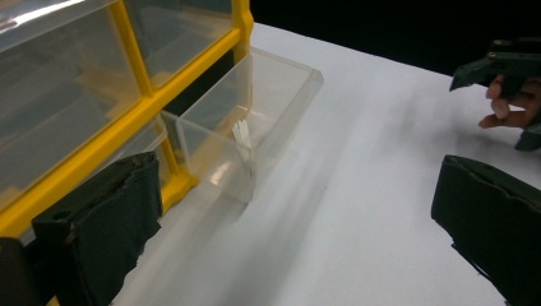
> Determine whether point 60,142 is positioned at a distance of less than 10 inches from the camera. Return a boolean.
true
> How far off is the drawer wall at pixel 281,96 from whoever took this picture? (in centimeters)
29.7 centimeters from the camera.
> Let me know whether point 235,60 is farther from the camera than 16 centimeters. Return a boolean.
true
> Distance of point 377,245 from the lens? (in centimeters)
Roughly 26.0 centimeters.
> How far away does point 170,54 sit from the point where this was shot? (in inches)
About 7.8 inches.
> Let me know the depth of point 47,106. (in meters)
0.137 meters from the camera.
